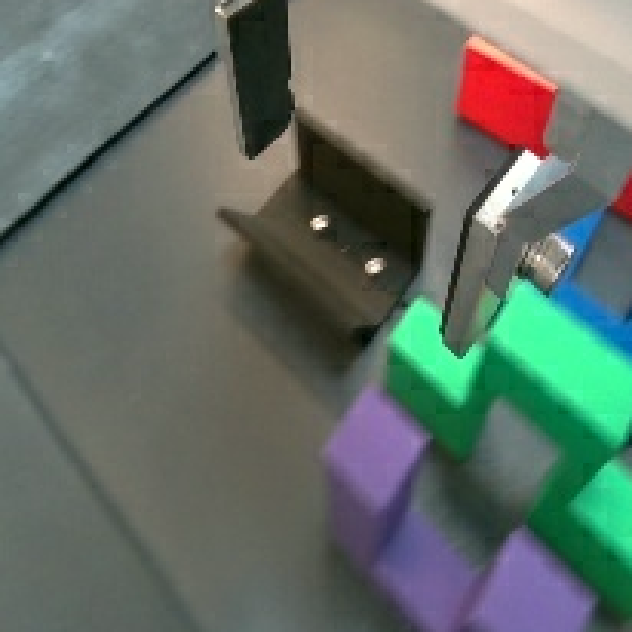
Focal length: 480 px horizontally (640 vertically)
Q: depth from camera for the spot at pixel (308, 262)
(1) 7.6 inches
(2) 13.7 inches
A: (2)
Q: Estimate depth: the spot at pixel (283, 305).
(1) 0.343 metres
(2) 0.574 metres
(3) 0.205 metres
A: (1)
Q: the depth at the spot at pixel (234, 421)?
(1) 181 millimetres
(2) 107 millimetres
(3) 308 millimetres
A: (3)
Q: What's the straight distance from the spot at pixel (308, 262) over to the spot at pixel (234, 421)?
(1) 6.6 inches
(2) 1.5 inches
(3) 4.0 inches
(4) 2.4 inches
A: (3)
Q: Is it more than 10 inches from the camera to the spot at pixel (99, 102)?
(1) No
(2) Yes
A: (2)
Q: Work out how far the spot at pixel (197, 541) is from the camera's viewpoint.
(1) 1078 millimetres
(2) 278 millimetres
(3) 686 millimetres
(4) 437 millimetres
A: (2)
